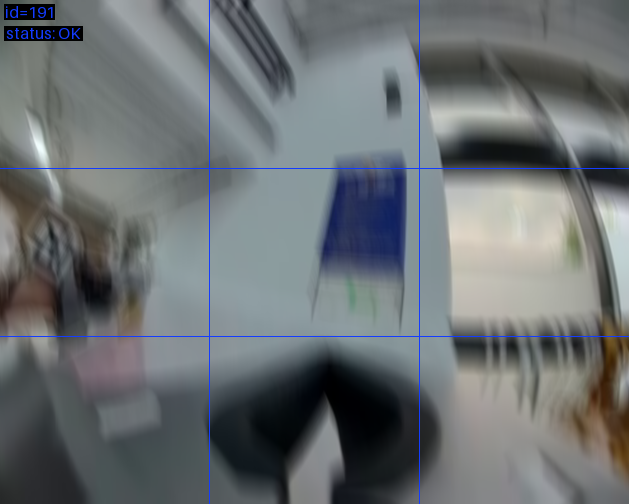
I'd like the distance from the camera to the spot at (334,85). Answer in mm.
1262 mm.
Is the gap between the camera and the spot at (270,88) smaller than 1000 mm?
No.
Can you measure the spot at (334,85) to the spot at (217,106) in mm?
939 mm.
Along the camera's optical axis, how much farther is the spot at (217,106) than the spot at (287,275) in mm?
143 mm.
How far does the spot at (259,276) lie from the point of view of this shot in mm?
809 mm.
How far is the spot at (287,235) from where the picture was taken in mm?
819 mm.
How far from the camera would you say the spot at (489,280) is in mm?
655 mm.
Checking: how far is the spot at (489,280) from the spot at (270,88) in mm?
2160 mm.
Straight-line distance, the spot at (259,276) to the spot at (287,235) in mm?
210 mm.
